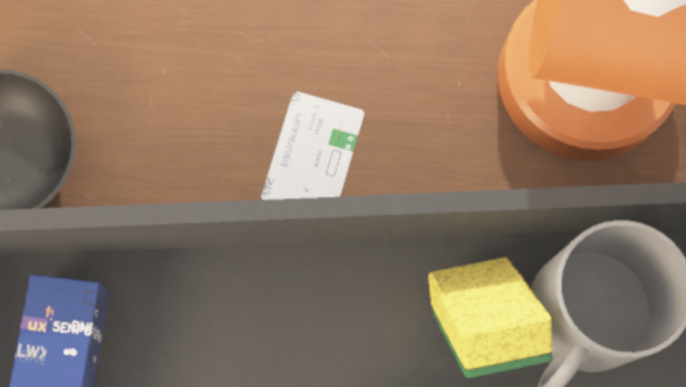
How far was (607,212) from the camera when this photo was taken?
75.0cm

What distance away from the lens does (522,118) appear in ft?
2.63

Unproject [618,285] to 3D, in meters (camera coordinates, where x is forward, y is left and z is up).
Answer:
(0.787, -0.194, -0.065)

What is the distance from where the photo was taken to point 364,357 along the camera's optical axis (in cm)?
76.8

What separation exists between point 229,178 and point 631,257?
0.946 feet

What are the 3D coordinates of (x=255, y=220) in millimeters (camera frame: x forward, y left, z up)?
(717, 57, -18)

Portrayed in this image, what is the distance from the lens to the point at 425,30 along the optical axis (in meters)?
0.84

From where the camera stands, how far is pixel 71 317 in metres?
0.72

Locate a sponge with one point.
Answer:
(490, 317)

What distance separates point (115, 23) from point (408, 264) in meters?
0.28

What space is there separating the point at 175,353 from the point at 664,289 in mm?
335

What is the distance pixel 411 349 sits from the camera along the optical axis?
77.2 centimetres

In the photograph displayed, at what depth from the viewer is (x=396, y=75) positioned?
0.83 meters

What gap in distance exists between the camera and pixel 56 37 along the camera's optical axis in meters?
0.82
